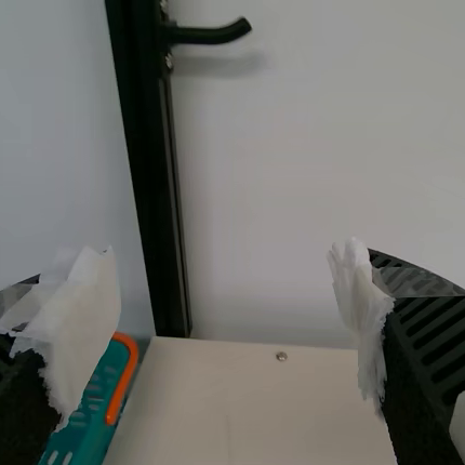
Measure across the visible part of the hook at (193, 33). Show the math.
Actual size ≈ 8.1 cm
Endpoints: (162, 36), (251, 29)
Apparent size = √((251 − 162)² + (36 − 29)²) = 89 px
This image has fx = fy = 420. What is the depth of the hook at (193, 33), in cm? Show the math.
Depth = focal length × actual size ÷ apparent size = 420 × 8.1 ÷ 89 = 38.2 cm
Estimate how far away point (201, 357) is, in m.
0.534
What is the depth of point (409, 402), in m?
0.083
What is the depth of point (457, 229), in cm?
49.8
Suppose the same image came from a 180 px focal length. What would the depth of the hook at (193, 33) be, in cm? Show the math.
Depth = focal length × actual size ÷ apparent size = 180 × 8.1 ÷ 89 = 16.4 cm
